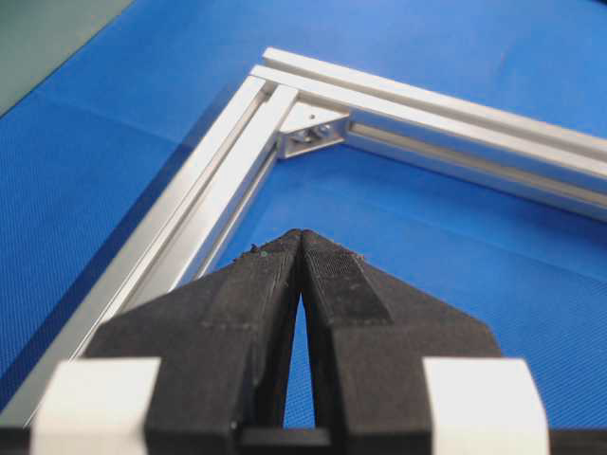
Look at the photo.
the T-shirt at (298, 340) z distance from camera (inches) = T-shirt not visible
range to the corner bracket at (314, 134) (inches) = 11.7
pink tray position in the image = pink tray not visible
pixel (599, 98) depth (inches) = 14.5
